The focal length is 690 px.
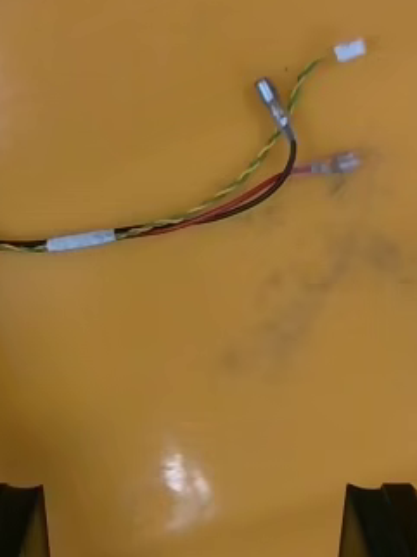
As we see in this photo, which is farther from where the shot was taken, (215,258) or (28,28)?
(215,258)

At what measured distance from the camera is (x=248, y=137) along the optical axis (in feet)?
0.72

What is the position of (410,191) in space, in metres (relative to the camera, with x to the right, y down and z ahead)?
(0.066, -0.029, 0.223)

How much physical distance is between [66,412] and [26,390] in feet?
0.06

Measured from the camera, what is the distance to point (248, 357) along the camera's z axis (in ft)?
0.82

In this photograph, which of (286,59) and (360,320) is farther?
(360,320)

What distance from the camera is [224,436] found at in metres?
0.26

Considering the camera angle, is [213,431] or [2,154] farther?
[213,431]

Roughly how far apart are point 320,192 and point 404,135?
0.03 meters

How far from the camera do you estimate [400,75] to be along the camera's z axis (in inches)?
8.20

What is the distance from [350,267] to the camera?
23.5 centimetres

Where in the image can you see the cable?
[85, 234]

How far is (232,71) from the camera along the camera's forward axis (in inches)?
8.26

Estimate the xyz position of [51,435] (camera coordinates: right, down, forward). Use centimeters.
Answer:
(-5.9, 5.8, 26.6)

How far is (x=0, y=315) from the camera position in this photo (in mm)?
247

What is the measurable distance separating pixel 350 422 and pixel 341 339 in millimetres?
34

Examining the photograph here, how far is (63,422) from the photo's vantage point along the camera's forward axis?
0.866 ft

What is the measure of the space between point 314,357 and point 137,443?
74 millimetres
